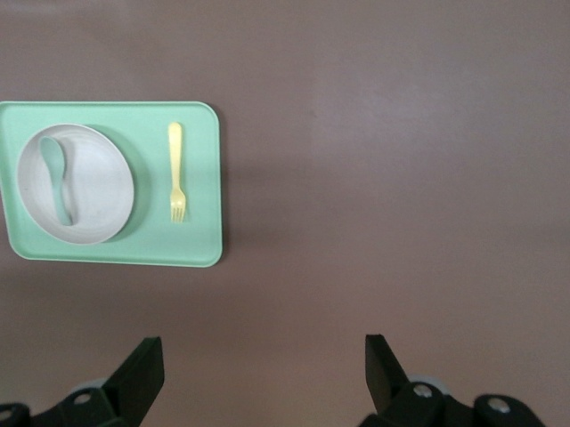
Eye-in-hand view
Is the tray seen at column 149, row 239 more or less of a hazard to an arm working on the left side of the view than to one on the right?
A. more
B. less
A
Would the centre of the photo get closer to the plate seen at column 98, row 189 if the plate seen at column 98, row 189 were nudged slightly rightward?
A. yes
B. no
A
